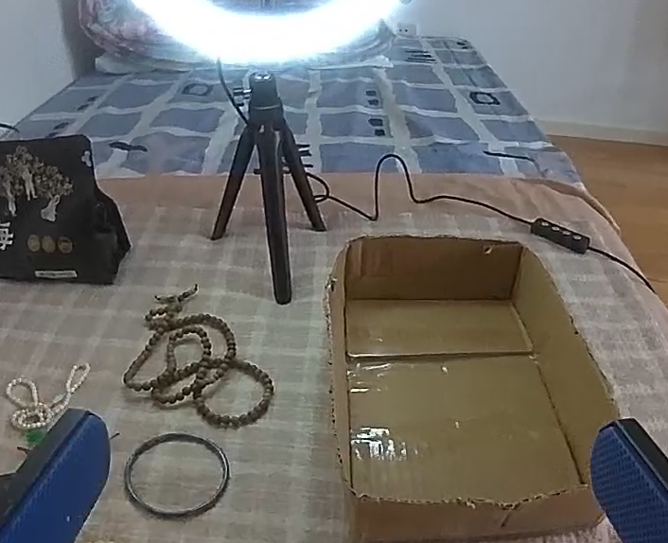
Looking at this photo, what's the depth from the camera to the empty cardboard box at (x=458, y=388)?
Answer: 42.9 cm
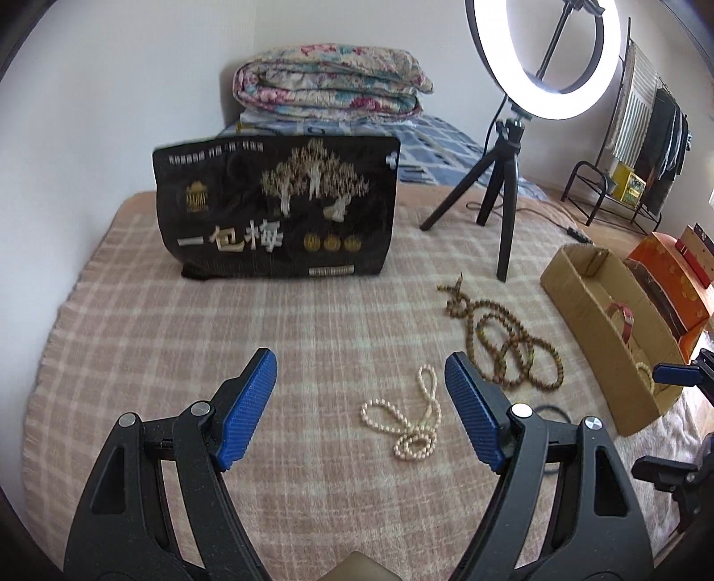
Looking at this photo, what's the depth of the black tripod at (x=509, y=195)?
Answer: 28.7 cm
